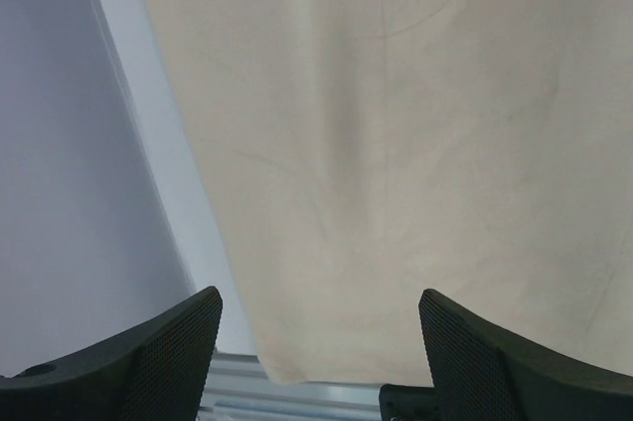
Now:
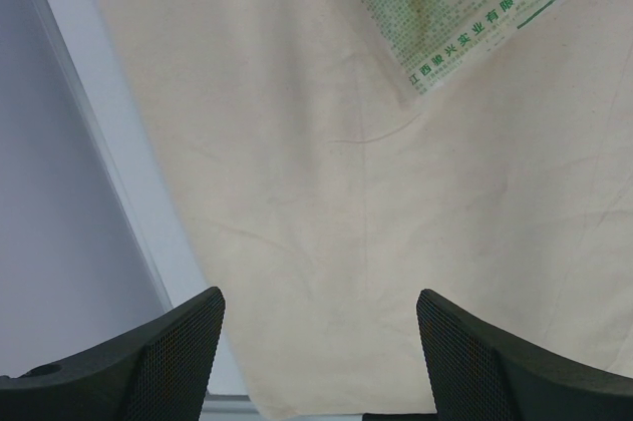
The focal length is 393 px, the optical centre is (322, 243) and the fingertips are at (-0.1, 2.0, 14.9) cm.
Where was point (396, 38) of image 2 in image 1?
out of view
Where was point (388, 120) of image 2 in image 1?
[414, 7]
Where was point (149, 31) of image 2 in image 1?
out of view
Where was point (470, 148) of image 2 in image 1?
[513, 39]
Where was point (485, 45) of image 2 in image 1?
out of view
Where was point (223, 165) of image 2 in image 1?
[233, 75]
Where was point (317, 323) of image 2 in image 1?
[331, 268]
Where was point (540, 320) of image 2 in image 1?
[598, 273]
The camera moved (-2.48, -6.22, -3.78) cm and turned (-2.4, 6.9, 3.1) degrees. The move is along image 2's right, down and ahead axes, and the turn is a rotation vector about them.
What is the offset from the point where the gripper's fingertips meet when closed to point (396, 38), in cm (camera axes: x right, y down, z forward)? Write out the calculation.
Match in image 1: out of view, so can't triangulate
Depth by eye ≈ 21.1 cm
Right of the camera = (x - centre x) * depth / focal length = (396 - 322) * 21.1 / 393 = 4.0 cm
Down from the camera = (y - centre y) * depth / focal length = (38 - 243) * 21.1 / 393 = -11.0 cm
From the fingertips = (right, down, depth) - fingertips = (4.0, -11.0, 21.1) - (-0.1, 2.0, 14.9) = (4.1, -13.0, 6.2) cm
Between the fingers? no
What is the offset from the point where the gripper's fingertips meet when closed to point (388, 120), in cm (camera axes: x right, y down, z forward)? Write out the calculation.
Match in image 1: (414, 7)
Lens distortion: small
With the camera's turn undone = (414, 7) rotated by (2.4, -6.9, -3.1) degrees = (354, -15)
Disparity in y = -15 - 120 = -135 px
Pixels from centre = -15 - 243 = -258 px
Depth = (focal length * move down - pixels from centre * move ahead) / disparity = (393 * (-6.22) - (-258) * (-3.78)) / (-135) = (-2444.46 - 975.24) / (-135) = -3419.7 / (-135) = 25.3 cm
Right of the camera = (x - centre x) * depth / focal length = (388 - 322) * 25.3 / 393 = 4.2 cm
Down from the camera = (y - centre y) * depth / focal length = (120 - 243) * 25.3 / 393 = -7.9 cm
From the fingertips = (right, down, depth) - fingertips = (4.2, -7.9, 25.3) - (-0.1, 2.0, 14.9) = (4.3, -9.9, 10.4) cm
Between the fingers? no
